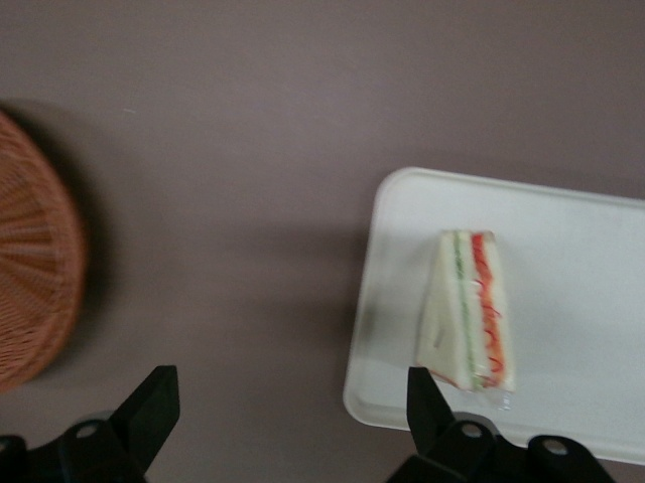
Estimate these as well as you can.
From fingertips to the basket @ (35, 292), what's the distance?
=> 357 millimeters
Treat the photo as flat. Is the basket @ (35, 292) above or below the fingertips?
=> Above
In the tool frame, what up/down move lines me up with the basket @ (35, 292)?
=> Down 30 millimeters
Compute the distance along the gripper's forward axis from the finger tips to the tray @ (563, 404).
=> 218 millimeters
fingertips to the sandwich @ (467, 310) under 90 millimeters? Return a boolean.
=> False
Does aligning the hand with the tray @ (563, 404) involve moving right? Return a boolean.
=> True
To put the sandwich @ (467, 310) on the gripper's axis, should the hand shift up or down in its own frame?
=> Down
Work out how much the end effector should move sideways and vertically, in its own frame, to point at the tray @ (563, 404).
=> Right 262 millimeters, then down 150 millimeters
